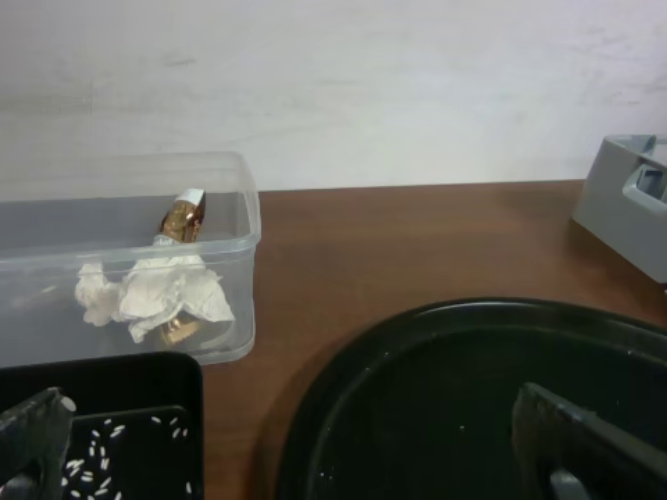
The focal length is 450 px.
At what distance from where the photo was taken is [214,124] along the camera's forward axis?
0.56 meters

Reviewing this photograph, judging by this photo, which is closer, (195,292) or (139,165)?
(195,292)

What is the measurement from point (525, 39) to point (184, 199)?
0.48m

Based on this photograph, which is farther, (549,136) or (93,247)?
(549,136)

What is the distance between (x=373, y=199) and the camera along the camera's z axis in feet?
2.02

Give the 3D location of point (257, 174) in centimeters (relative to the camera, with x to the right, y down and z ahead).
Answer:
(-10.4, -10.3, 60.8)

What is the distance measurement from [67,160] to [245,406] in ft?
1.42

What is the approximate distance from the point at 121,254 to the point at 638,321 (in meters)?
0.39

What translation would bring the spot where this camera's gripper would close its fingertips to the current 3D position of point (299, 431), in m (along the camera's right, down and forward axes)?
(-0.012, 0.078, 0.183)

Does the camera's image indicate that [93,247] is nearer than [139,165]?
Yes

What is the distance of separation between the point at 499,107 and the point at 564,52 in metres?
0.10

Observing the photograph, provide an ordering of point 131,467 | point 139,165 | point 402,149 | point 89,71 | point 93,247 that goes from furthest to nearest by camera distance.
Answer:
point 402,149 → point 139,165 → point 89,71 → point 93,247 → point 131,467

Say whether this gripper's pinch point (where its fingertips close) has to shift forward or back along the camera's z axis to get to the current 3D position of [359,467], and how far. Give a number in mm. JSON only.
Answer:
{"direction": "forward", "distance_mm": 173}

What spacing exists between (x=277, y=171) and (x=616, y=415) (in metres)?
0.45

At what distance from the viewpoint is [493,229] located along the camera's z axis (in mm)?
556

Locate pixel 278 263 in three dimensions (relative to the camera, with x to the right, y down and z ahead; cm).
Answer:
(-5.7, 1.4, 46.3)

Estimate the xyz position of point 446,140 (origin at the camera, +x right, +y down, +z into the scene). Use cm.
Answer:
(15.6, -15.2, 64.2)

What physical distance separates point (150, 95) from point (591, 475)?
1.879ft

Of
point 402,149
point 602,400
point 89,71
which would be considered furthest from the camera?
point 402,149

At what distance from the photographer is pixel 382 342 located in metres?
0.35

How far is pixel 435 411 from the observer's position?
30.8cm

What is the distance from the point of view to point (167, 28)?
0.50 meters

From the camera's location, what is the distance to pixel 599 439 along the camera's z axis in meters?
0.07

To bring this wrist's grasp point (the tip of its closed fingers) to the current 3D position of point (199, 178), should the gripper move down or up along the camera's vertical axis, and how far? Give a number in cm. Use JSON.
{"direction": "up", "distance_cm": 10.5}

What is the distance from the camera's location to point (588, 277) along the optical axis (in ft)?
1.56

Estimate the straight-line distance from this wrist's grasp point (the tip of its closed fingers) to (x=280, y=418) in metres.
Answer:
0.22

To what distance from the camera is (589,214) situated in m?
0.56
